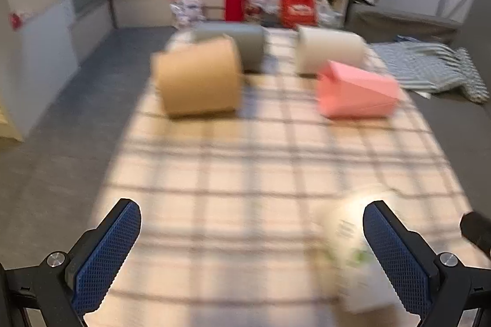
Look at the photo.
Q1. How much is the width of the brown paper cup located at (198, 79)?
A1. around 9.0 cm

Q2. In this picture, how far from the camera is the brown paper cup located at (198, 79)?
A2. around 27.5 cm

